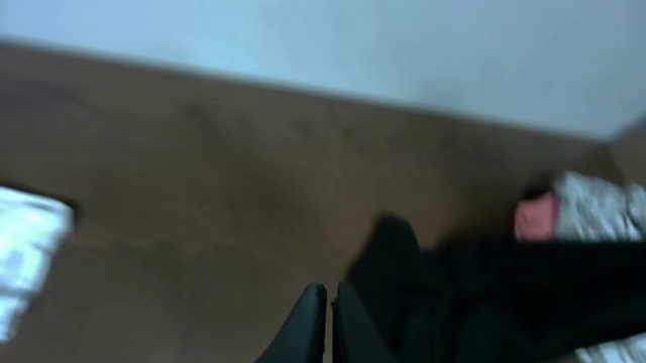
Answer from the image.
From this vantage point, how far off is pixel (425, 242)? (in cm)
About 58.5 cm.
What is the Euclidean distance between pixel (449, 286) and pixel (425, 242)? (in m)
About 0.104 m.
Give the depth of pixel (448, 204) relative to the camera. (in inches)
About 25.3 in.
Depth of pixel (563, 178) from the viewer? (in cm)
About 68.5 cm.
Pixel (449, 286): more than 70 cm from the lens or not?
No.
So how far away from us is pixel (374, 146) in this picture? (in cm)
About 66.2 cm.
